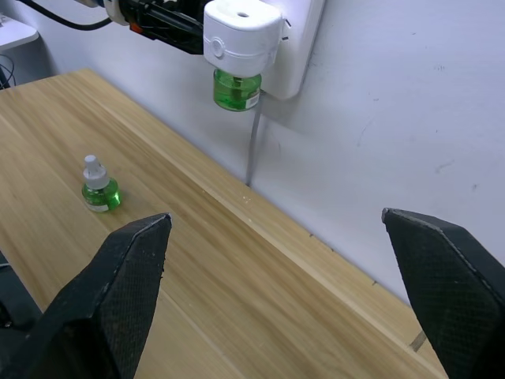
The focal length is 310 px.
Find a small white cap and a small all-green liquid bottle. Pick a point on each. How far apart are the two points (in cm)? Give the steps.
Small white cap: pixel (95, 173), depth ~ 36.7 cm
Small all-green liquid bottle: pixel (100, 189), depth ~ 37.8 cm
Difference in the image plane ~ 1.9 cm
Depth difference = 37.8 - 36.7 = 1.1 cm
Distance = sqrt(difference in the image plane**2 + depth difference**2) = sqrt(1.9**2 + 1.1**2) = 2.2 cm
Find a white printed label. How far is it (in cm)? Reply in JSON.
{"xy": [97, 208], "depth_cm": 38.7}
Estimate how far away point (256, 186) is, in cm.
46.9
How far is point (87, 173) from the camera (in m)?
0.366
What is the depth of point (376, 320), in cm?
34.9
